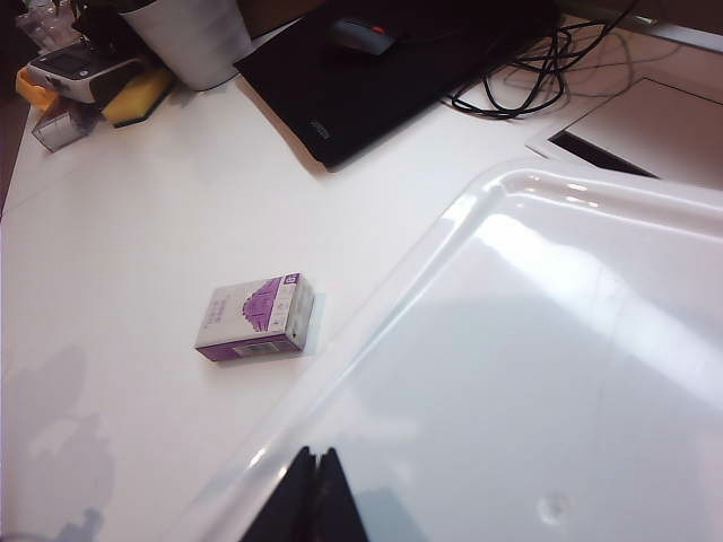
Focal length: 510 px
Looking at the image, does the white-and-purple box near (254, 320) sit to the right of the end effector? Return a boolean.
False
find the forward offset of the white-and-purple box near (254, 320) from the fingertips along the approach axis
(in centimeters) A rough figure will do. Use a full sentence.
Along the gripper's pointing direction, the white-and-purple box near (254, 320) lies ahead of the fingertips by 22 cm.
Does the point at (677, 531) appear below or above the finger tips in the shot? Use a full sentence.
In the shot, the point at (677, 531) is below the finger tips.
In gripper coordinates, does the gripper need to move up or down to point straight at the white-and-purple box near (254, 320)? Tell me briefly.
You'd move down.
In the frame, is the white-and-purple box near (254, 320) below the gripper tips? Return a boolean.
False.
